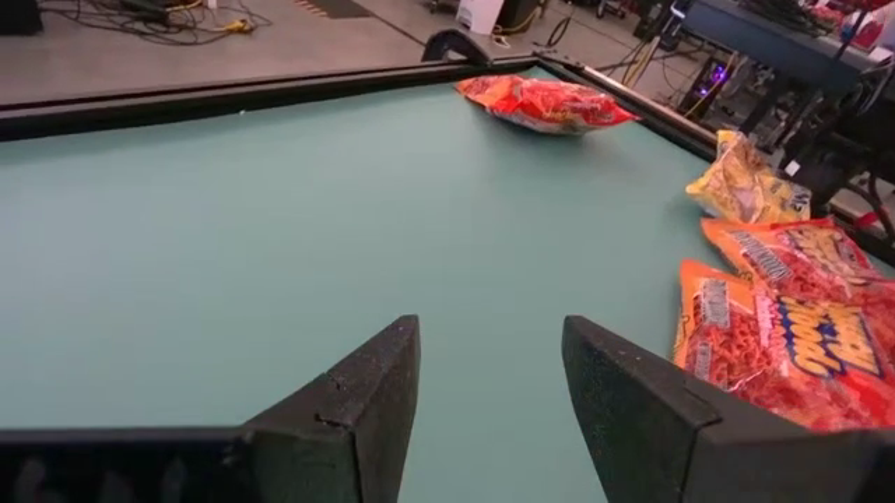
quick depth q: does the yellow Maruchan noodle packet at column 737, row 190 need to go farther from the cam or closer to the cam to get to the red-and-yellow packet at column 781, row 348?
closer

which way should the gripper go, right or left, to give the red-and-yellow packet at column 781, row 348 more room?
left

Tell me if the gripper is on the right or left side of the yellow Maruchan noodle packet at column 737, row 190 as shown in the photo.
left

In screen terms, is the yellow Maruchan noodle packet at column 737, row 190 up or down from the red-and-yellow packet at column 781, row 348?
up

